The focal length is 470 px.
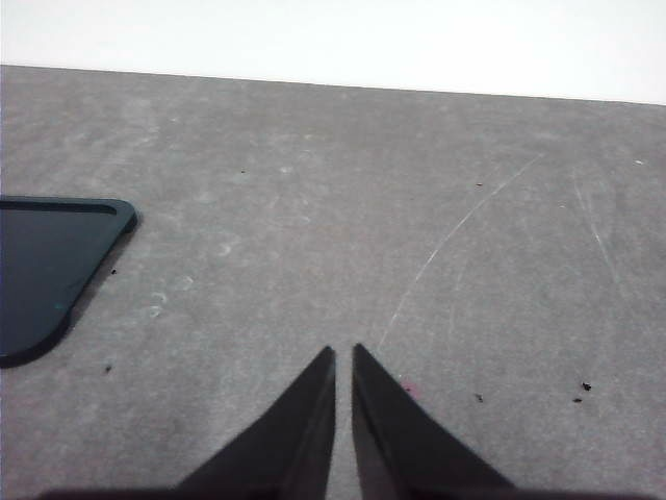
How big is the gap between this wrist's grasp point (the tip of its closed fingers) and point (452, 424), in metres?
0.137

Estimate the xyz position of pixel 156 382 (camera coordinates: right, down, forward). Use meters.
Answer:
(-0.096, 0.070, 0.245)

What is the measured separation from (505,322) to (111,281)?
25.4cm

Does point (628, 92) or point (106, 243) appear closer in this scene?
point (106, 243)

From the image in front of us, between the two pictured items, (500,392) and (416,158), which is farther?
(416,158)

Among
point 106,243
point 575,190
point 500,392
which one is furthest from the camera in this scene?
point 575,190

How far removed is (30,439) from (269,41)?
1.850ft

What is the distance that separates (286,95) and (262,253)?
36.3cm

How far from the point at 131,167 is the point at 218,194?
0.097 meters

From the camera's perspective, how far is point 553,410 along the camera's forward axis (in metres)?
0.246

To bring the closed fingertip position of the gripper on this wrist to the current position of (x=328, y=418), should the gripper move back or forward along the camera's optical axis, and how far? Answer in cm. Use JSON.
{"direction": "back", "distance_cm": 2.1}

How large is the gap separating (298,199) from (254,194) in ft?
0.127

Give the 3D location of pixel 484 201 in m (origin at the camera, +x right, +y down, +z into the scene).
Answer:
(0.129, -0.043, 0.425)

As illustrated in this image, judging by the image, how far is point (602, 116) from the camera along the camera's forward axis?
64.1cm

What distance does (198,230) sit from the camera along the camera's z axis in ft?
1.178

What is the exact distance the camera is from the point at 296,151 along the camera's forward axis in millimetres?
490

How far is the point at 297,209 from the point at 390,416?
1.047 feet

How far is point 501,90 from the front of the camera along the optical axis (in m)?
0.671

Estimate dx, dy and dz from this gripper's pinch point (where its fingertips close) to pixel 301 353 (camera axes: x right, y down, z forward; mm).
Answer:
(-24, 30, 143)

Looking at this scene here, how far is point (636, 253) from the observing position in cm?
37.1

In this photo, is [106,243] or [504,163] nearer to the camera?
[106,243]

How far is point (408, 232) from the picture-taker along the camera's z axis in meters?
0.376

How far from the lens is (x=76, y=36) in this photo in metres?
0.641

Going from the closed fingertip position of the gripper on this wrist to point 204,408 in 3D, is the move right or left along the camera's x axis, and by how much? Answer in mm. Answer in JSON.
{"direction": "left", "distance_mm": 69}

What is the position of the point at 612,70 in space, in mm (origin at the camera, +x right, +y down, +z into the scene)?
(375, -247, 651)

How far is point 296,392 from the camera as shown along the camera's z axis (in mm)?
95

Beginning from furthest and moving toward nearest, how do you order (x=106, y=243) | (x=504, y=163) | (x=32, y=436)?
(x=504, y=163)
(x=106, y=243)
(x=32, y=436)
